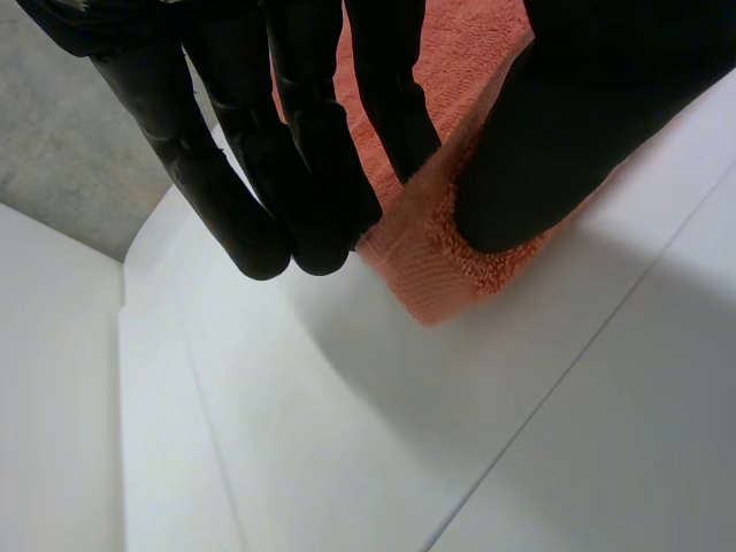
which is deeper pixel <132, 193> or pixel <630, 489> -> pixel <132, 193>
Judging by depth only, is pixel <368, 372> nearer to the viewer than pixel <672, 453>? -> no
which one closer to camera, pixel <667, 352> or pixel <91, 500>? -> pixel <667, 352>
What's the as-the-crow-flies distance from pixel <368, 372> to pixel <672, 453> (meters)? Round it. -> 0.09m
